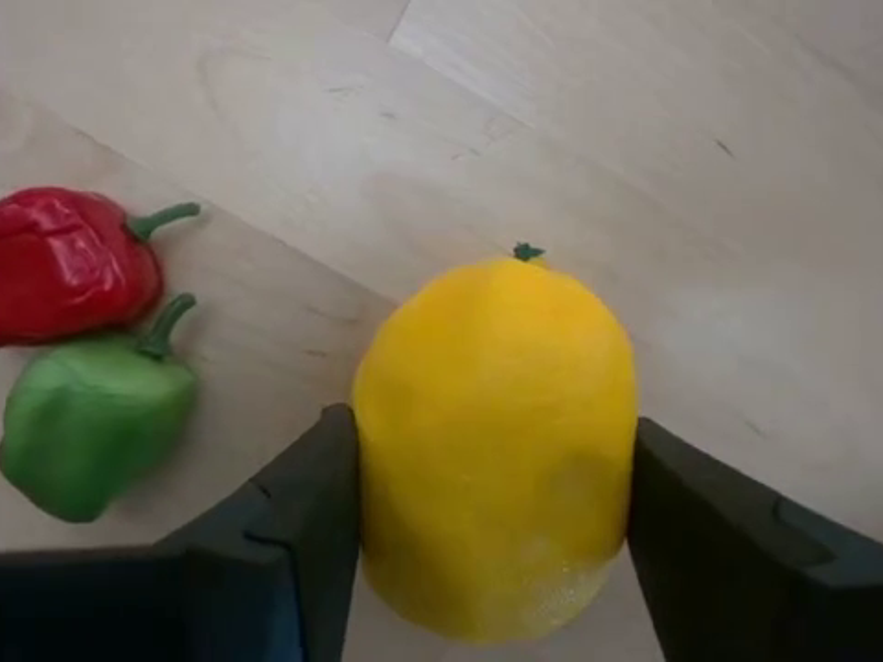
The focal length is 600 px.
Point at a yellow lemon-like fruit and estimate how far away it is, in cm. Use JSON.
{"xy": [492, 442], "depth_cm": 8.6}
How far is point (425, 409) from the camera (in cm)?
8.8
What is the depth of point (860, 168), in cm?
13.4
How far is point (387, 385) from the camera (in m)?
0.093
